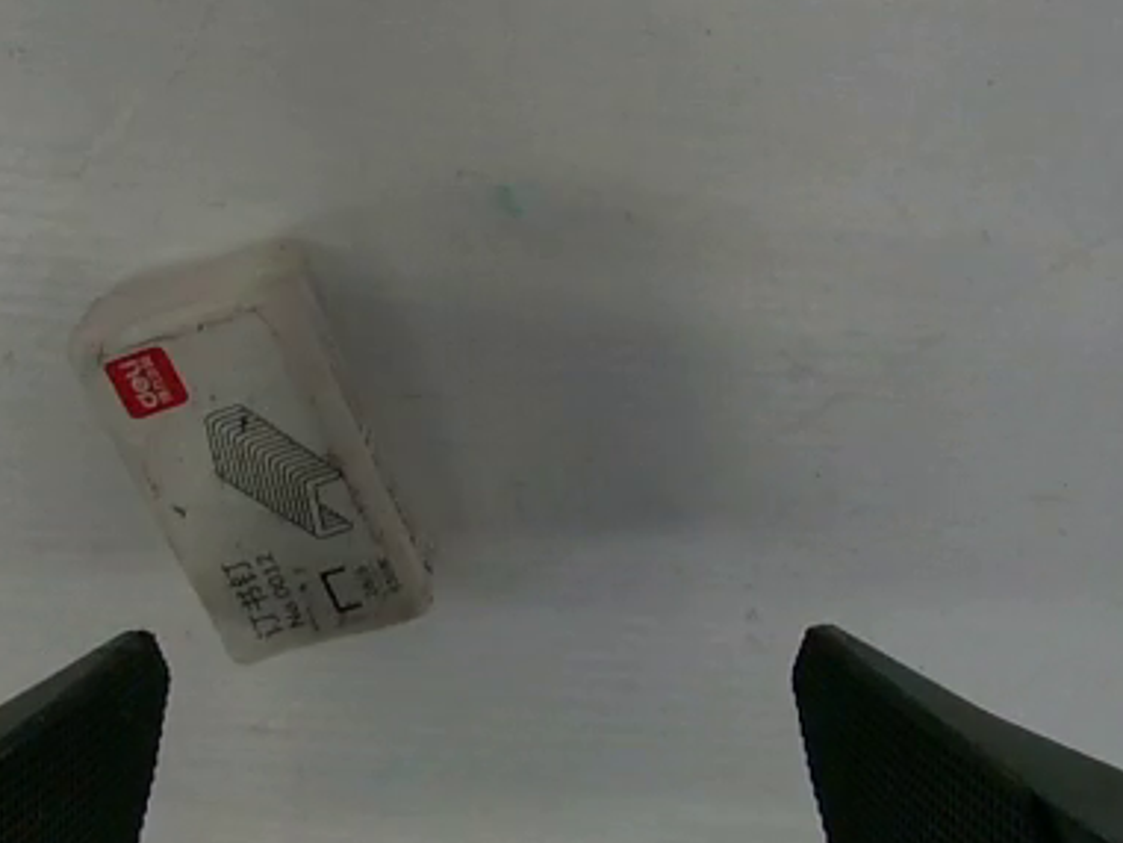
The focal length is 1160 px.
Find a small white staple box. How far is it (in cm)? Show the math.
Pixel: (254, 455)
Edges: (171, 269), (321, 638)
Span in pixels = √((321 - 171)² + (638 - 269)²) = 398 px
True span ≈ 5.4 cm
Distance = focal length × true span / span in pixels = 1160 × 5.4 / 398 = 15.7 cm
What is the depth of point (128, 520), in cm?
17.3
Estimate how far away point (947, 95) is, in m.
0.150
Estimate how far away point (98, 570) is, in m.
0.177
